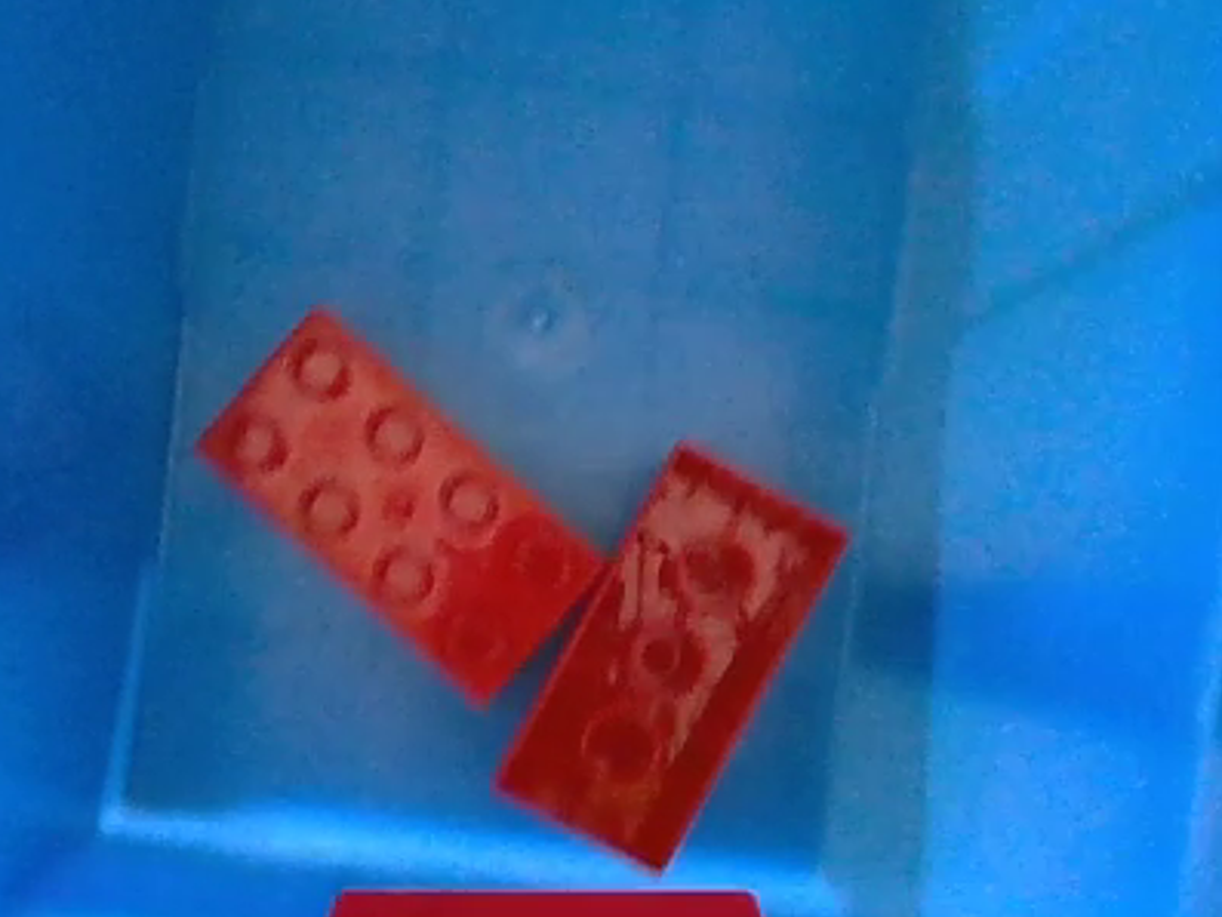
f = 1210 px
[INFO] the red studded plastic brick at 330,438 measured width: 0.030 m
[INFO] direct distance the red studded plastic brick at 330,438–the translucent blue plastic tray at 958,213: 0.107 m
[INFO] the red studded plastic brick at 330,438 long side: 0.062 m
